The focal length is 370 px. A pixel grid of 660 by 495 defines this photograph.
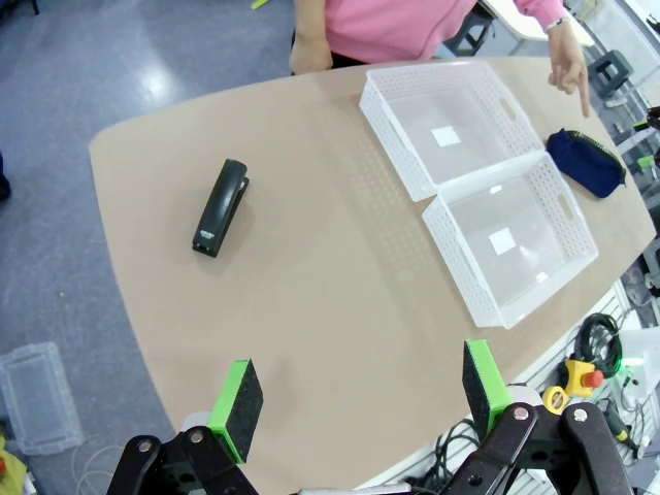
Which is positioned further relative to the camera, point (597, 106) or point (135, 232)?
point (597, 106)

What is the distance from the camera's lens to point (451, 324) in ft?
1.712

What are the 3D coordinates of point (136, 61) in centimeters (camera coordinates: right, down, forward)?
(-98.1, -96.5, 153.0)

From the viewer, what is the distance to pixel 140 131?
48.3 centimetres

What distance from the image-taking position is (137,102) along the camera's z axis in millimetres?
1467

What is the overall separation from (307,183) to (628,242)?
79.0 cm

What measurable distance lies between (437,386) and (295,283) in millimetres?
245

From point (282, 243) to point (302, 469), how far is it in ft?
0.964

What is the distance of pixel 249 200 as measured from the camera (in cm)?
49.7

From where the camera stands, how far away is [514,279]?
0.573 m

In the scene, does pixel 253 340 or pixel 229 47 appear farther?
pixel 229 47

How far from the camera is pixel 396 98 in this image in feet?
2.010

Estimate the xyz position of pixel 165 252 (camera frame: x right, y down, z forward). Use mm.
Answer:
(-212, -1, 447)

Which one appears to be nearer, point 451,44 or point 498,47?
point 451,44

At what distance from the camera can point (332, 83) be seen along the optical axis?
59.6 cm

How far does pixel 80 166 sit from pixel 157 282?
1.286m

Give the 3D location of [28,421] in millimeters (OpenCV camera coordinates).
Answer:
(-1139, 632, 961)

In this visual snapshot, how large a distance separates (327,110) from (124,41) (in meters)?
1.716

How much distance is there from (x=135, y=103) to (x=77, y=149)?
34.0 centimetres

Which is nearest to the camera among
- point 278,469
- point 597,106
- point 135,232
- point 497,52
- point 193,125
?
point 278,469

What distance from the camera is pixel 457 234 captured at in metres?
0.482

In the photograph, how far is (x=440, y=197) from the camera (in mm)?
491

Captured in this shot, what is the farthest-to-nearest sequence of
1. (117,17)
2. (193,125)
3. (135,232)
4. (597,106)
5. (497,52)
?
1. (597,106)
2. (497,52)
3. (117,17)
4. (193,125)
5. (135,232)
